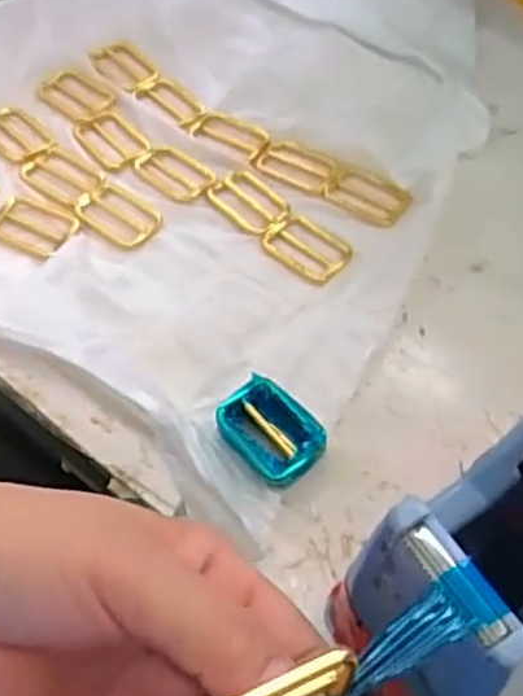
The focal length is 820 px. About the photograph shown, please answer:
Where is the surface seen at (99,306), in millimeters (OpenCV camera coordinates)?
(-78, -20, 394)

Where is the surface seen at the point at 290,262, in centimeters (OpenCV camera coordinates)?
(1.5, -4.4, 42.4)

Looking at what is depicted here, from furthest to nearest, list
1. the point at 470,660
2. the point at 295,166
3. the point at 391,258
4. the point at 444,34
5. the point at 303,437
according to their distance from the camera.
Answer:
the point at 444,34 → the point at 295,166 → the point at 391,258 → the point at 303,437 → the point at 470,660

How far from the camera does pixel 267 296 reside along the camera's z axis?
0.414 m

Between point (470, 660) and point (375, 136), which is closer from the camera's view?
point (470, 660)

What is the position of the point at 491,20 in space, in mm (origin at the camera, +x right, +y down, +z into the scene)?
(154, -219, 544)

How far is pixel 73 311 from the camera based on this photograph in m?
0.383

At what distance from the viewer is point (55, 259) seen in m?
0.409

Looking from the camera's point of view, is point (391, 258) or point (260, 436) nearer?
point (260, 436)

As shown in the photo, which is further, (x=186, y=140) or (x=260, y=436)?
(x=186, y=140)

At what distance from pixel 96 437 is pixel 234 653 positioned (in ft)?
0.548

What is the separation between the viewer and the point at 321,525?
347mm

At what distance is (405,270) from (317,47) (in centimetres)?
17.8

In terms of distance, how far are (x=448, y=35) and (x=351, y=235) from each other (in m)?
0.192

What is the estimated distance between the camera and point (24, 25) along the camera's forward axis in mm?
482

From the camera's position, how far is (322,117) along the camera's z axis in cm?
47.2

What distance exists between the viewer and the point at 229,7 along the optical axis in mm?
535

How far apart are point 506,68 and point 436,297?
0.202 metres

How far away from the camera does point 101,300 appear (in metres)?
0.398

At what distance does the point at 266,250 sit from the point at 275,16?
198 mm

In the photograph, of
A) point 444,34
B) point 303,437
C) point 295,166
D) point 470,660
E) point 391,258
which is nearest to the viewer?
point 470,660

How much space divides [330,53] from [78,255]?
0.206 m

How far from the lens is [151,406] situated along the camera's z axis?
33.8 cm
